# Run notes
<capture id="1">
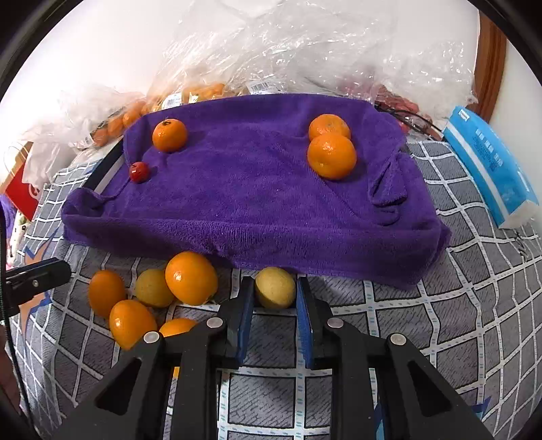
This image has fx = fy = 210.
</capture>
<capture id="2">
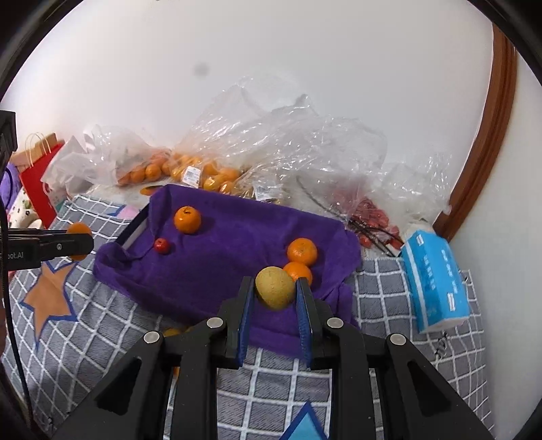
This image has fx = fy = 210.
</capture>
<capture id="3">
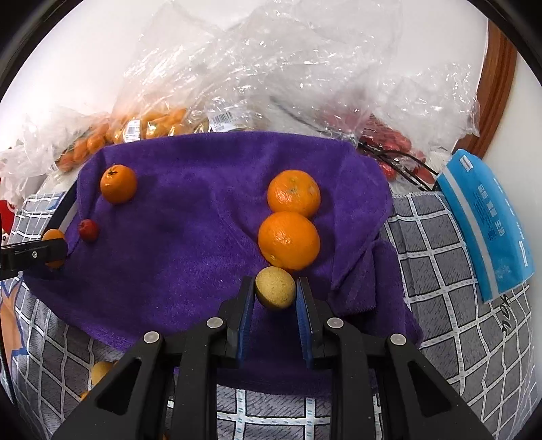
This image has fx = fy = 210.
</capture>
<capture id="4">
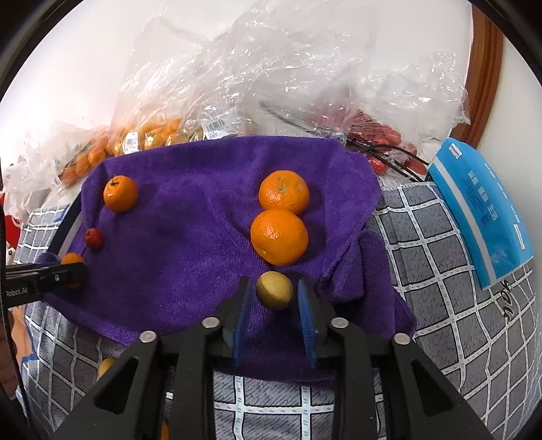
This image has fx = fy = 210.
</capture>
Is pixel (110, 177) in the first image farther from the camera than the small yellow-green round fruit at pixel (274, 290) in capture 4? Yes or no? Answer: Yes.
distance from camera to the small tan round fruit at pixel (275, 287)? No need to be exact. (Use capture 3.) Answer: 4 in.
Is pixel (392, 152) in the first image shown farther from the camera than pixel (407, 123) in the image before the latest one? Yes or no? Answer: No.
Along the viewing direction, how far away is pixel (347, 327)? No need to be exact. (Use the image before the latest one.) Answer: 3 in.
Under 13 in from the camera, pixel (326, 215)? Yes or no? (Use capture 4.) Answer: Yes.
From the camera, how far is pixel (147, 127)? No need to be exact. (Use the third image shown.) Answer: 9 in.
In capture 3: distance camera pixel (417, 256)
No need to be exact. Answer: 6 in.
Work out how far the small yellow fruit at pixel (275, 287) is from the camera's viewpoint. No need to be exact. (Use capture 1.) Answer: 4 in.
